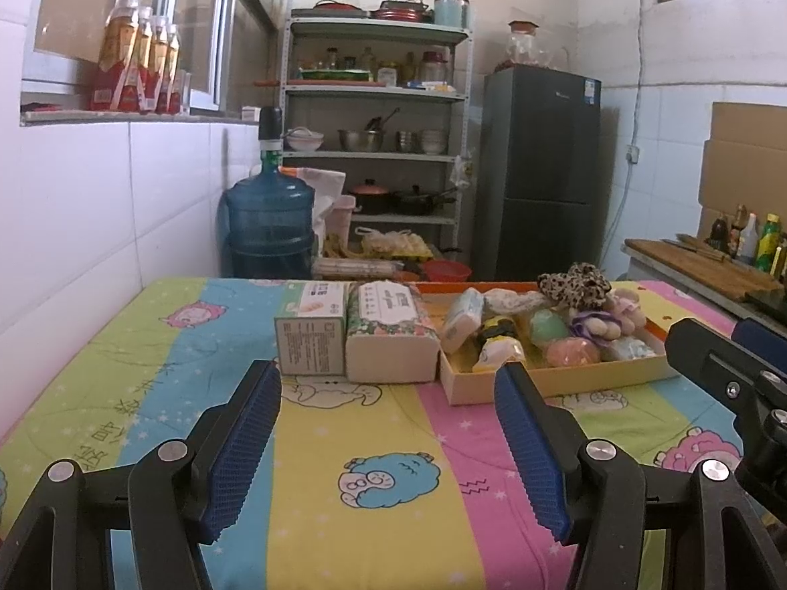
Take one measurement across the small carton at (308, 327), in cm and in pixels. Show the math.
Physical span ≈ 6.6 cm
Edge pixels: (275, 327), (344, 328)
Apparent span = √((344 - 275)² + (328 - 327)²) = 69 px
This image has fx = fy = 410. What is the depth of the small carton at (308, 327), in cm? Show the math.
Distance = focal length · physical span / apparent span = 410 · 6.6 / 69 = 39.2 cm
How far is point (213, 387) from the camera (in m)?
0.359
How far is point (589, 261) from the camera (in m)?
2.349
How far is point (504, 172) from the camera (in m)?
2.122
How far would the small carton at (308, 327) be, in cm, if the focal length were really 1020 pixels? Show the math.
Distance = focal length · physical span / apparent span = 1020 · 6.6 / 69 = 97.6 cm
